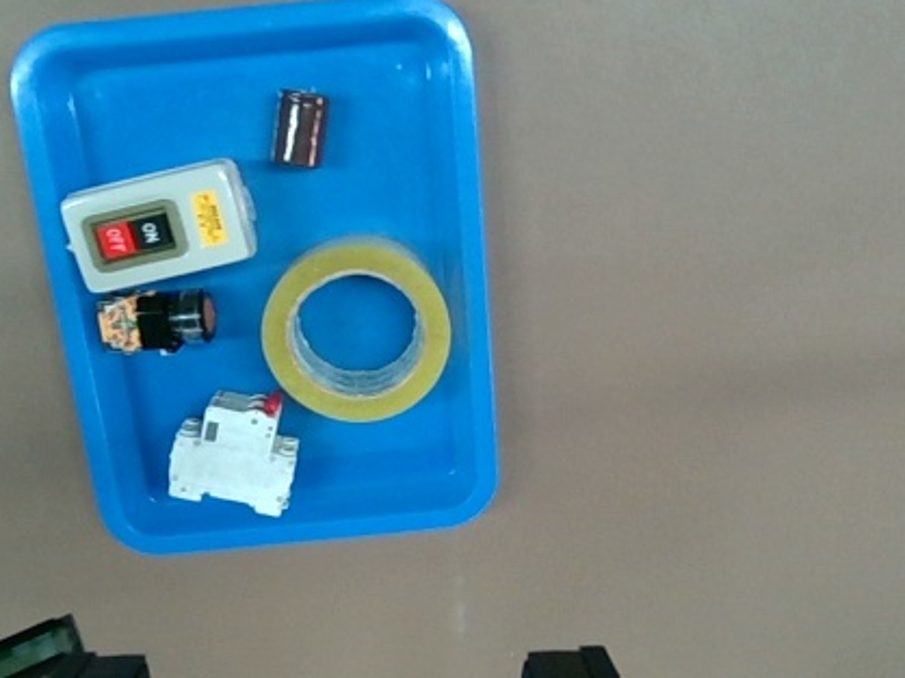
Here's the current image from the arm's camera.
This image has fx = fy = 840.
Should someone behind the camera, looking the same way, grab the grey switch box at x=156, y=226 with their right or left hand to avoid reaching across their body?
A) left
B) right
A

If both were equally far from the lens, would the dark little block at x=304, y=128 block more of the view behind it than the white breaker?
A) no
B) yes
A

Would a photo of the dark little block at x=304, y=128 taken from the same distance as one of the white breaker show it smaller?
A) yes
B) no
A

